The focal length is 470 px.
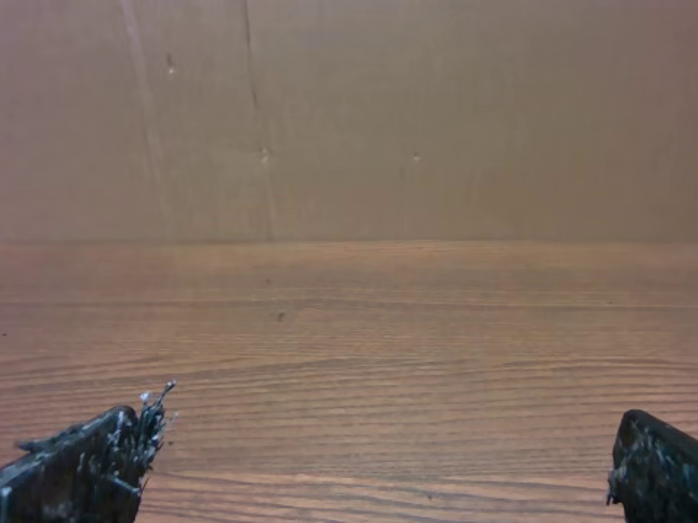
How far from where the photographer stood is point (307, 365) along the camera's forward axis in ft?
1.328

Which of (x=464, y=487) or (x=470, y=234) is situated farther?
(x=470, y=234)

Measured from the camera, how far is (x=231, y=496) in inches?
11.60

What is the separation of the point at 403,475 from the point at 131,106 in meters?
0.539

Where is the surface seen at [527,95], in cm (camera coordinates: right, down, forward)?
(20.9, -19.5, 53.6)

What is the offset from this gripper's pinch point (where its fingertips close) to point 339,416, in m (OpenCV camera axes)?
(-0.014, 0.079, 0.252)

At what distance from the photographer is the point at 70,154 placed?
63.7 centimetres

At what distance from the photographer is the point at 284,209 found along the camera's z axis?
633 millimetres

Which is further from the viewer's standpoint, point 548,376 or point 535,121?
point 535,121

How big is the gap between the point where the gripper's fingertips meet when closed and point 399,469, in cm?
23.0

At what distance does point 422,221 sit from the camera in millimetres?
616

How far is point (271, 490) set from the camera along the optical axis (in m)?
0.296

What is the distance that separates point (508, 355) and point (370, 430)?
141mm

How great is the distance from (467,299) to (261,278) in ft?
0.770

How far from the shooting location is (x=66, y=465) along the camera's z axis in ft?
0.241

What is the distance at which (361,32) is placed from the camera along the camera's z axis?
53.3 cm

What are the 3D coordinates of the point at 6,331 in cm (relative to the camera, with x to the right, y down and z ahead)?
(-33.2, 6.9, 48.5)

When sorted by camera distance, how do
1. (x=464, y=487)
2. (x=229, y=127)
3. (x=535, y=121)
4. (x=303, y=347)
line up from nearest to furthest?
1. (x=464, y=487)
2. (x=303, y=347)
3. (x=535, y=121)
4. (x=229, y=127)

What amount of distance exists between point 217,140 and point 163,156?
7.6 cm

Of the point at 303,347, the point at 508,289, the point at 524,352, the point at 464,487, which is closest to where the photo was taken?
the point at 464,487

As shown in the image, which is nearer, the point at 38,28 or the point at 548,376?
the point at 548,376

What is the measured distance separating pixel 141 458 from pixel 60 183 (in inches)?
26.48

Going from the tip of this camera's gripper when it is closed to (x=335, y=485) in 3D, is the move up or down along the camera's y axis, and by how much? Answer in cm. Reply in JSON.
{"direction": "down", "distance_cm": 10.5}

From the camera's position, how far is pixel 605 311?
1.451 feet

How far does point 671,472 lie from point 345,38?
0.550 m

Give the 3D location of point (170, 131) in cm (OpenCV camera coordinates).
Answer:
(-22.1, -16.3, 60.9)

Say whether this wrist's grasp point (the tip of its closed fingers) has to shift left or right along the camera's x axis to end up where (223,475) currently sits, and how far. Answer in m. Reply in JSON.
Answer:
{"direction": "left", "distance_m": 0.087}
